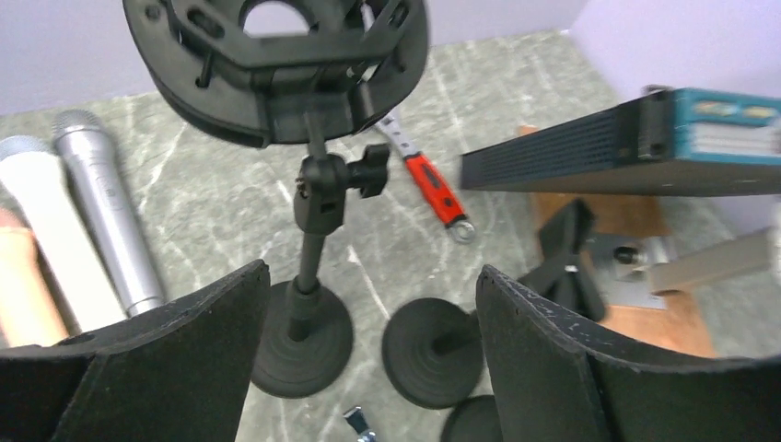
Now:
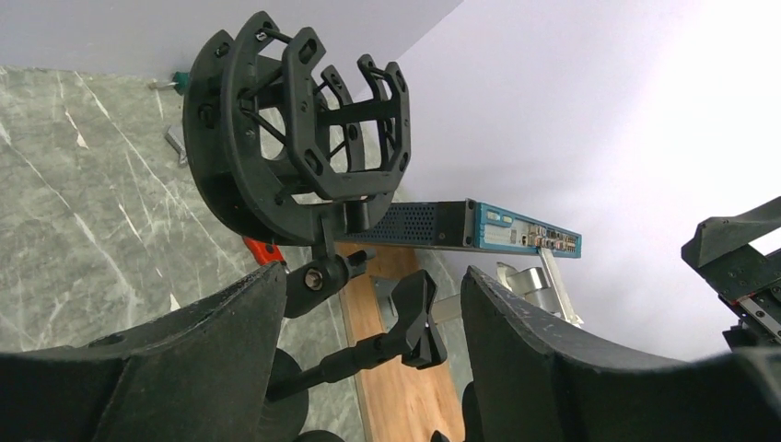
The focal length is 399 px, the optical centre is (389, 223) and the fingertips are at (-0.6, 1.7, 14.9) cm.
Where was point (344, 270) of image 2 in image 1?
[333, 170]
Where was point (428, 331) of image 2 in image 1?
[575, 277]
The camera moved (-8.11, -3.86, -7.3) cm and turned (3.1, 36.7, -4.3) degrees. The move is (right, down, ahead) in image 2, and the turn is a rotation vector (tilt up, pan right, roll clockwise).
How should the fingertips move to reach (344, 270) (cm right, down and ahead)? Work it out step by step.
Match in image 1: (333, 170)
Lens distortion: small
Without the rotation = (333, 170) rotated by (-3.1, -36.7, 4.3) degrees = (3, 159)
Parallax in x = 3 − 344 = -341 px
Pixels from centre = 3 − 389 = -386 px
Depth = (focal length × move right − pixels from centre × move ahead) / parallax = (399 × (-8.11) − (-386) × (-7.3)) / (-341) = (-3235.89 − 2817.8) / (-341) = -6053.69 / (-341) = 17.8 cm
Right of the camera = (x − centre x) × depth / focal length = (344 − 389) × 17.8 / 399 = -2.0 cm
Down from the camera = (y − centre y) × depth / focal length = (270 − 223) × 17.8 / 399 = 2.1 cm
Offset = (right, down, depth) − fingertips = (-2.0, 2.1, 17.8) − (-0.6, 1.7, 14.9) = (-1.4, 0.4, 2.9) cm
Between the fingers? no
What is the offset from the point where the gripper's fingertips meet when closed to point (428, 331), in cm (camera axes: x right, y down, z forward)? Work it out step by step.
Match in image 1: (575, 277)
Lens distortion: small
Without the rotation = (575, 277) rotated by (-3.1, -36.7, 4.3) degrees = (302, 299)
Parallax in x = 302 − 428 = -126 px
Pixels from centre = 302 − 389 = -87 px
Depth = (focal length × move right − pixels from centre × move ahead) / parallax = (399 × (-8.11) − (-87) × (-7.3)) / (-126) = (-3235.89 − 635.1) / (-126) = -3870.99 / (-126) = 30.7 cm
Right of the camera = (x − centre x) × depth / focal length = (428 − 389) × 30.7 / 399 = 3.0 cm
Down from the camera = (y − centre y) × depth / focal length = (331 − 223) × 30.7 / 399 = 8.3 cm
Offset = (right, down, depth) − fingertips = (3.0, 8.3, 30.7) − (-0.6, 1.7, 14.9) = (3.6, 6.6, 15.8) cm
Between the fingers? no
